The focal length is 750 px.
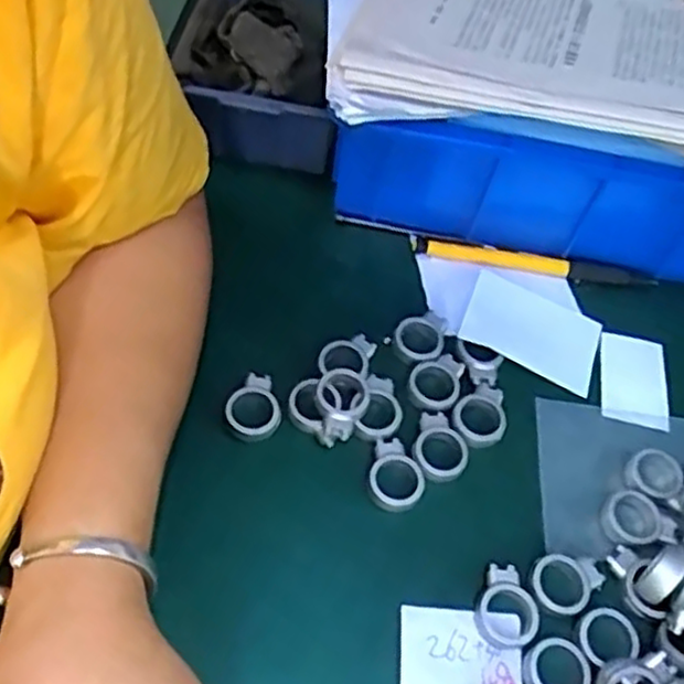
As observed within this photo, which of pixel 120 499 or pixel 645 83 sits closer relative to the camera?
pixel 120 499

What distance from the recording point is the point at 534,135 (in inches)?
14.54

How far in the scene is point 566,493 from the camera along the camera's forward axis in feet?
1.213

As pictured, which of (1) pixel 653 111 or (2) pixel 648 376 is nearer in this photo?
(1) pixel 653 111

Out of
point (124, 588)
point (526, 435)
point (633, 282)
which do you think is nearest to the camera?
point (124, 588)

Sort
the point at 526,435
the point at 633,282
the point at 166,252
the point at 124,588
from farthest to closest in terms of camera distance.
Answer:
the point at 633,282 → the point at 526,435 → the point at 166,252 → the point at 124,588

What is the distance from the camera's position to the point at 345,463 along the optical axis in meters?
0.360

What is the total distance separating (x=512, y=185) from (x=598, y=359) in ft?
0.360

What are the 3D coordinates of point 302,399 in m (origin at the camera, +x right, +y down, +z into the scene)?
(-0.019, 0.028, 0.368)

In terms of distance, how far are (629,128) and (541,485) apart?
17.0 centimetres

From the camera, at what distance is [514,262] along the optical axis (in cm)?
43.5

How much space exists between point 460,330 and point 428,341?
0.060ft

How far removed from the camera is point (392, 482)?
13.77 inches

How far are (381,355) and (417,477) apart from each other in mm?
72

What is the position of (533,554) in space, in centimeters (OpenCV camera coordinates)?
(8.8, 9.7, 34.9)

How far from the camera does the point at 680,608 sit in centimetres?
32.1

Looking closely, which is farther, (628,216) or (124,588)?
(628,216)

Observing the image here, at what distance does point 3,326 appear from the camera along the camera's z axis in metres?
0.223

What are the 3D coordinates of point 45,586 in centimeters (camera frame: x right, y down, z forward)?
(-9.1, 7.5, 23.0)

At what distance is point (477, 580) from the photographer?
0.338m

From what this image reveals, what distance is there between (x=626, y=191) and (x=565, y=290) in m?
0.065

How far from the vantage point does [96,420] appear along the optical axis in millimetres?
268

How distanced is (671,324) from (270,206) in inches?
9.34
